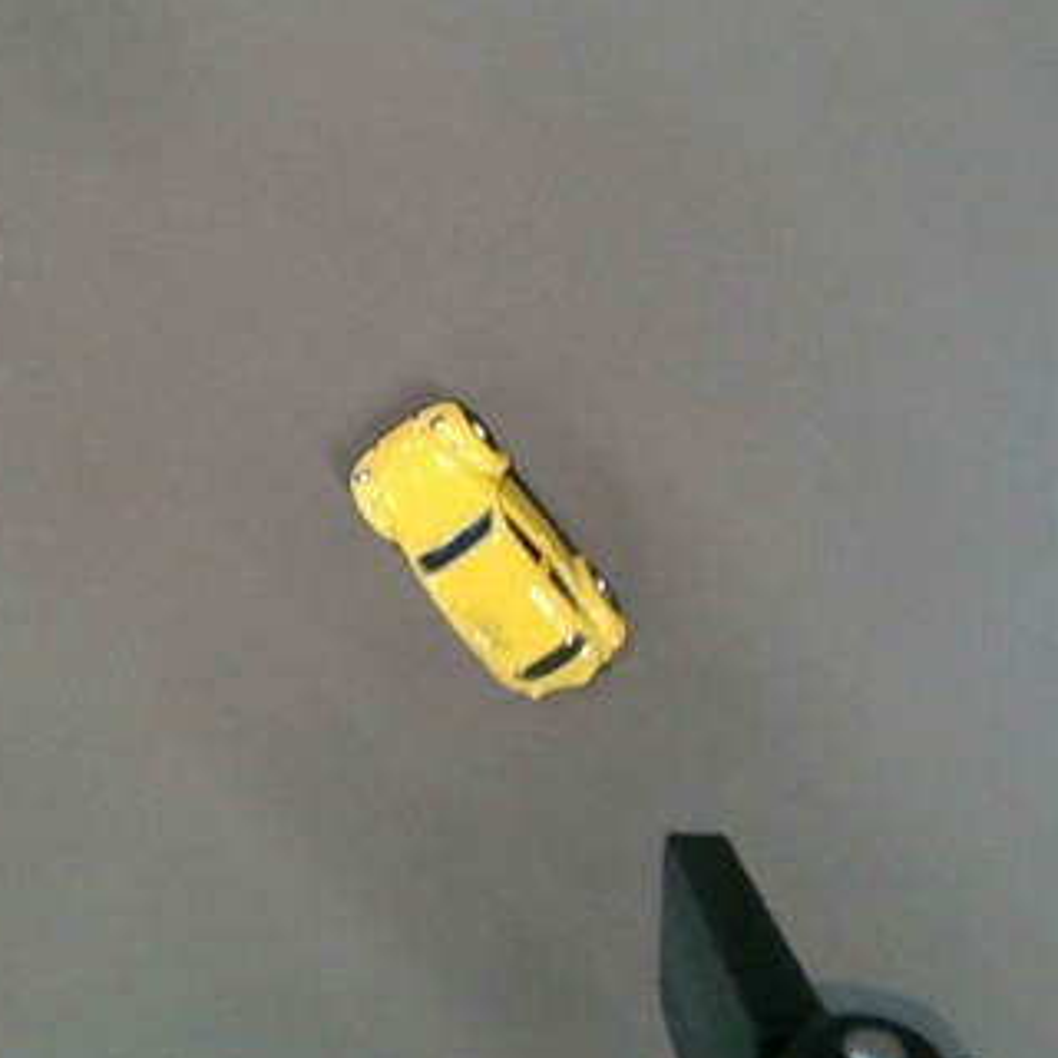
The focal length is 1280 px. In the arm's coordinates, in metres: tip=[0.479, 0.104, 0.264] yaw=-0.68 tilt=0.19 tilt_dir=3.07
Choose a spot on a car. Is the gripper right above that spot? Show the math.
Car: at (444, 494)
Where the gripper would land: (466, 391)
Gap right in the image ≈ -0.005 m
Gap up in the image ≈ -0.027 m
Image right, in the arm's axes = (cos(yaw), sin(yaw)) = (cos(-0.68), sin(-0.68)) = (0.778, -0.629)
Image up, in the arm's axes = (-sin(yaw), cos(yaw)) = (0.629, 0.778)
Move = gap right * image right + gap up * image up = -0.005 * (0.778, -0.629) + (-0.027) * (0.629, 0.778) = (-0.021, -0.018) m
Goal = tip + move = (0.479, 0.104) + (-0.021, -0.018) = (0.458, 0.086) m
Length of the move = sqrt((-0.021)^2 + (-0.018)^2) = 0.028 m
Lined up (within 0.02 m)? 0.028 >= 0.02, so no
